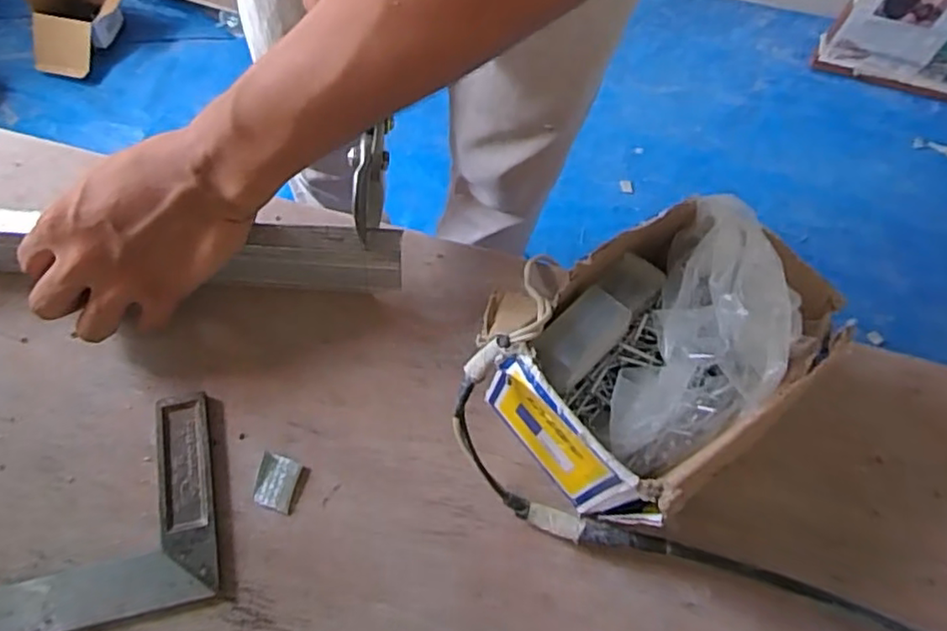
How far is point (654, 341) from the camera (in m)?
0.27
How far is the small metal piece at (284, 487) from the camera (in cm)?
33.7
